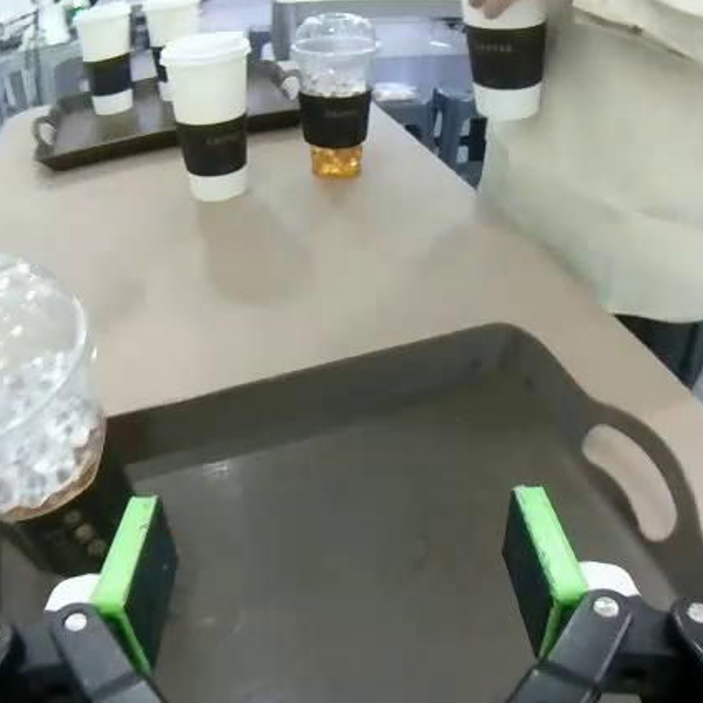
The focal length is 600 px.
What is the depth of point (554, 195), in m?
0.56
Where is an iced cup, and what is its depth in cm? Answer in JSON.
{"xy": [333, 50], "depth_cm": 55.9}
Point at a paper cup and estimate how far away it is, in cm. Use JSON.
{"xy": [205, 63], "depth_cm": 50.4}
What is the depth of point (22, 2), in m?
2.12
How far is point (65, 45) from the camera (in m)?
1.99
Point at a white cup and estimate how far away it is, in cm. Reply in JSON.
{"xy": [100, 25], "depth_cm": 72.4}
